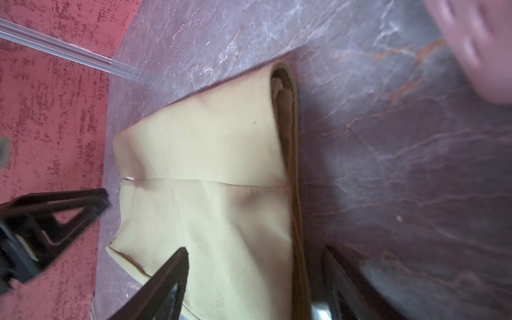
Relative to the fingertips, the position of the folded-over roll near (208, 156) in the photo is higher.
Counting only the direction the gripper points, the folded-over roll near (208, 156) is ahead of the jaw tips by 61 millimeters.
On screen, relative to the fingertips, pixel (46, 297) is lower.
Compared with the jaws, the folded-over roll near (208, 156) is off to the left.
